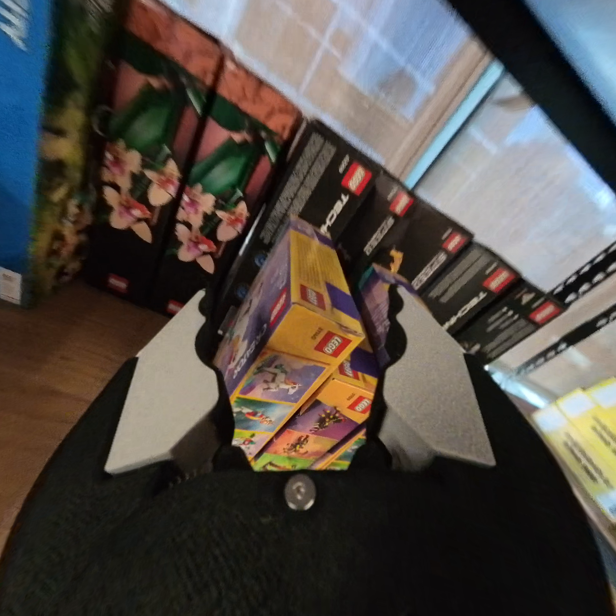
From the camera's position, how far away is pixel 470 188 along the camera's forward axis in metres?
0.577

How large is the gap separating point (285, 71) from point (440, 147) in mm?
300

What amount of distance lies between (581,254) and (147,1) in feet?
2.822

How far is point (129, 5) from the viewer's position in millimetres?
171

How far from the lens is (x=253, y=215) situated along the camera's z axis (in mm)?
253

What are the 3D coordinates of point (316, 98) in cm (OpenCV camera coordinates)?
(1.3, -34.2, 43.2)

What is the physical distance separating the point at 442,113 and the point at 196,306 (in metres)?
0.521

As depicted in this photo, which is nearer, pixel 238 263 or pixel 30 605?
pixel 30 605

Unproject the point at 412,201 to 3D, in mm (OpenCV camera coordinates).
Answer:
(107, -110, 276)

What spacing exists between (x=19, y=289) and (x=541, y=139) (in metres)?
0.824

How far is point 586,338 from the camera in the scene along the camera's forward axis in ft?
2.214

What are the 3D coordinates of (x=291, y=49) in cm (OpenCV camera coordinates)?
(-2.6, -38.7, 39.4)

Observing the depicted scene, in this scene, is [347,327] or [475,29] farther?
[475,29]

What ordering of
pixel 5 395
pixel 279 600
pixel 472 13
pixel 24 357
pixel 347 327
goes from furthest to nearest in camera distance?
pixel 472 13 > pixel 24 357 > pixel 5 395 > pixel 347 327 > pixel 279 600

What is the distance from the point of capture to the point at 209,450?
6.9cm

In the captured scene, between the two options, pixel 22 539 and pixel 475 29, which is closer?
pixel 22 539

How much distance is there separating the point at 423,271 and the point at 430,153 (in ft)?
0.980

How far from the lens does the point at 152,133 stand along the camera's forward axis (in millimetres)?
211

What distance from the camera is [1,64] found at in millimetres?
143

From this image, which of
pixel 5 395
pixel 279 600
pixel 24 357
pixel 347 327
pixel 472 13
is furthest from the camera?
pixel 472 13

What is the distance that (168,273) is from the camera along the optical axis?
0.284 meters

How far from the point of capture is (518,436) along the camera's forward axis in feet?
0.210

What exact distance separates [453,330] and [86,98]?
18.21 inches
